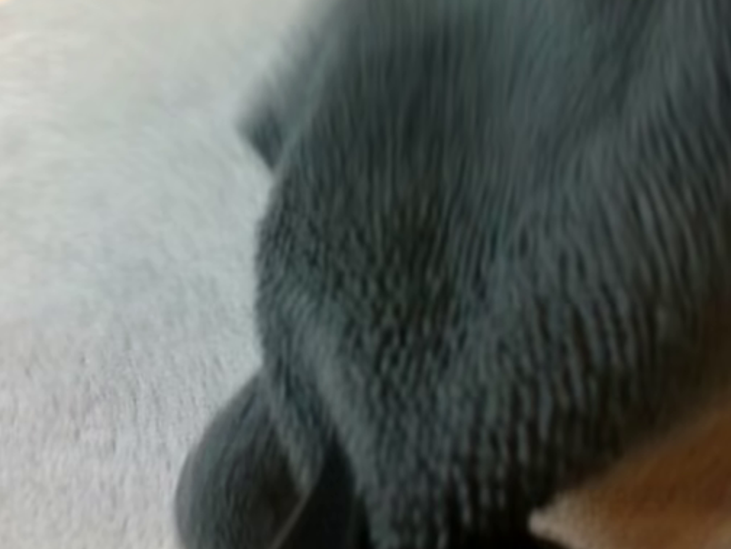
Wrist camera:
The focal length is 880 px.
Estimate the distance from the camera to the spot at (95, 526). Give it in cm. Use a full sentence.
The camera sees the spot at (95, 526) at a depth of 28.9 cm.

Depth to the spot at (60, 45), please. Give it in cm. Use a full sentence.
The spot at (60, 45) appears at a camera distance of 35.9 cm.

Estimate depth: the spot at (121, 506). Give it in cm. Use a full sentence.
In this image, the depth of the spot at (121, 506) is roughly 28.7 cm.

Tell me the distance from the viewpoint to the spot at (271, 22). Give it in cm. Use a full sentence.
The photo places the spot at (271, 22) at a depth of 30.7 cm.

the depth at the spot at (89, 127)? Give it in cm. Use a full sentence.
The distance between the lens and the spot at (89, 127) is 34.0 cm.

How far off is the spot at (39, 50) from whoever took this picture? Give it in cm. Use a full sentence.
From the lens, the spot at (39, 50) is about 36.4 cm away.

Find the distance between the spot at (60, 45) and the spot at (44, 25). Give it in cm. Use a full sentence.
The Euclidean distance from the spot at (60, 45) to the spot at (44, 25) measures 1.7 cm.

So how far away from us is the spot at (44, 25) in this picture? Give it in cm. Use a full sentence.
The range from the camera to the spot at (44, 25) is 36.8 cm.

